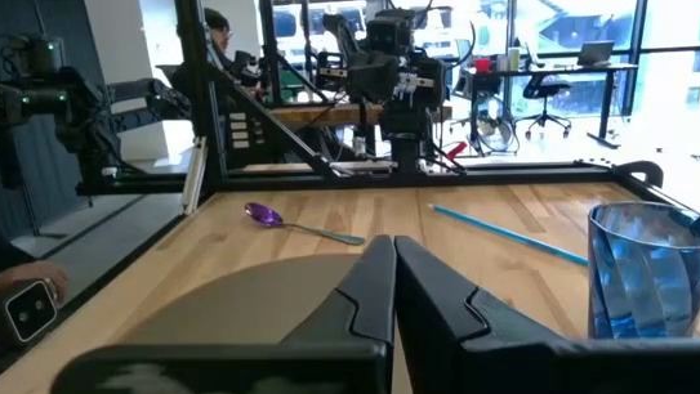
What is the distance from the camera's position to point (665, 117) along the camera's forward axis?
415.4 cm

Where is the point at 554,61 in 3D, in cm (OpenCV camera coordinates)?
(203.5, -135.0, 404.7)

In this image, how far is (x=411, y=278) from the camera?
0.08 metres

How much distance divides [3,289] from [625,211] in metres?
0.55

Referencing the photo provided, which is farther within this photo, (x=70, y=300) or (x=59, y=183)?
(x=59, y=183)

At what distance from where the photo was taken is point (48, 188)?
3.04m

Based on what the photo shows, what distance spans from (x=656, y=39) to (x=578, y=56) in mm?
891

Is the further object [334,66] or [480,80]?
[480,80]

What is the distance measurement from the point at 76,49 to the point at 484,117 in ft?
11.20

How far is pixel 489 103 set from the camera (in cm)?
384.6

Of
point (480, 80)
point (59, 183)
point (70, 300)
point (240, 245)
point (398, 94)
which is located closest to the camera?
point (70, 300)

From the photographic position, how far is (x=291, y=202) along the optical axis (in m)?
0.72

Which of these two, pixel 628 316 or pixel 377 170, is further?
pixel 377 170

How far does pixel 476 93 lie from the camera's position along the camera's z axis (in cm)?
373.6

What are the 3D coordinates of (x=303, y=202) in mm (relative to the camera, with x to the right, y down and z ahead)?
(-78, 9, 721)

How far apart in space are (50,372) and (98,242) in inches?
106.24

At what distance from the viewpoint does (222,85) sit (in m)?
0.73

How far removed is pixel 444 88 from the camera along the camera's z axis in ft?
1.94

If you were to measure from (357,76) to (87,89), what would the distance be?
0.52m

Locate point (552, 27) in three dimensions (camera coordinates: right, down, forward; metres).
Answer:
(2.012, -1.684, 4.039)

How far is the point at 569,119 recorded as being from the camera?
161.34 inches

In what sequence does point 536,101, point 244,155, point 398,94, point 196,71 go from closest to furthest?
point 398,94, point 196,71, point 244,155, point 536,101
